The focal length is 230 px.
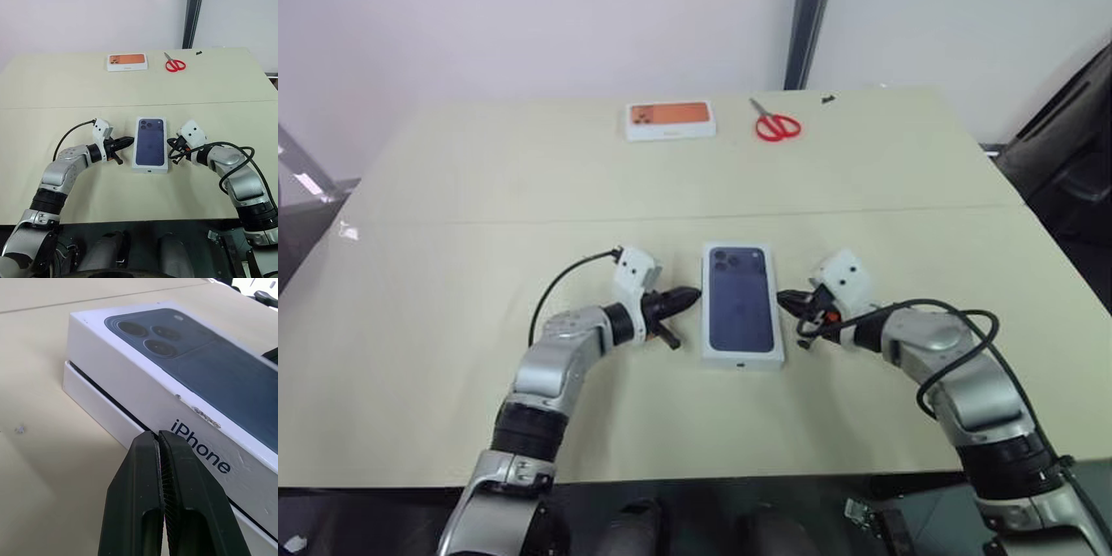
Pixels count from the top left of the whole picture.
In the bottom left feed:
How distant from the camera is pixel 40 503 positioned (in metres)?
0.095

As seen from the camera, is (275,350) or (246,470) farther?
(275,350)

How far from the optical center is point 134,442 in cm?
8.7

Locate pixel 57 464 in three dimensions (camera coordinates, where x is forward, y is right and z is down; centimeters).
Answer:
(10.9, -3.9, 2.3)

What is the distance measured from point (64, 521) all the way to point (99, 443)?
4.3 cm

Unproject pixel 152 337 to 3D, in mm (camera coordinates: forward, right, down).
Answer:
(125, 7, -44)

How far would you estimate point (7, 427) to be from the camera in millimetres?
115

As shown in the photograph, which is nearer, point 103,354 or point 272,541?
point 272,541

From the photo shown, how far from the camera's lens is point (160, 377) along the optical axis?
0.100 metres

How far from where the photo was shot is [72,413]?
0.133 m

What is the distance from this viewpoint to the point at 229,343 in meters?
0.155

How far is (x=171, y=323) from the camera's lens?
0.149 meters

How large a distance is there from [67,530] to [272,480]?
8.1cm

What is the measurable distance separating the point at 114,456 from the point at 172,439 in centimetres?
4.3

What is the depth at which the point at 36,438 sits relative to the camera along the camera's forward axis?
116 millimetres

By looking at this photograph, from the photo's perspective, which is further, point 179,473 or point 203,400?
point 203,400

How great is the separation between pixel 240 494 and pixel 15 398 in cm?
12.6
